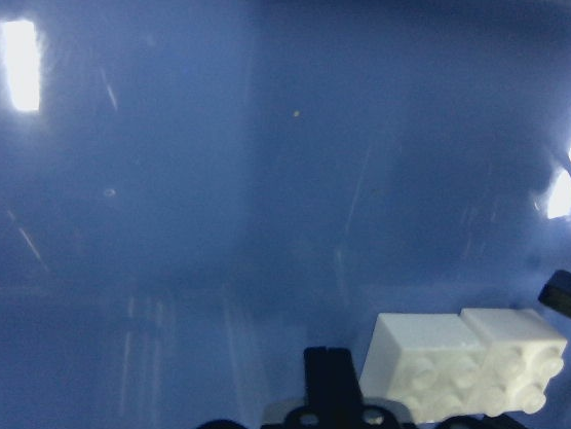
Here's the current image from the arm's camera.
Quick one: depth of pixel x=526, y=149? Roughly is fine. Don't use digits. Fifteen centimetres.
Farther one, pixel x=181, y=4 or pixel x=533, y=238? Pixel x=533, y=238.
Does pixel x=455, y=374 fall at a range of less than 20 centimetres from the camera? Yes.
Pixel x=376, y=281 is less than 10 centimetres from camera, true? No.
